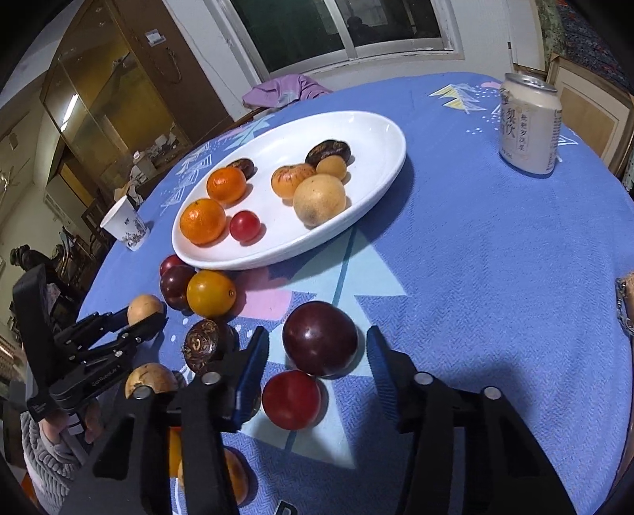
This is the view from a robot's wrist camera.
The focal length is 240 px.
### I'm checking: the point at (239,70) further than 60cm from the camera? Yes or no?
yes

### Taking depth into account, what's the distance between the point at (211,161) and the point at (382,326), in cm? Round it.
48cm

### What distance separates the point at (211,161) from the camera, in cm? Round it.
44cm

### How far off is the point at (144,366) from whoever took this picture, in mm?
137mm

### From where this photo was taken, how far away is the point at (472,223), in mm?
150mm

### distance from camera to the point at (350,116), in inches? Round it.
10in

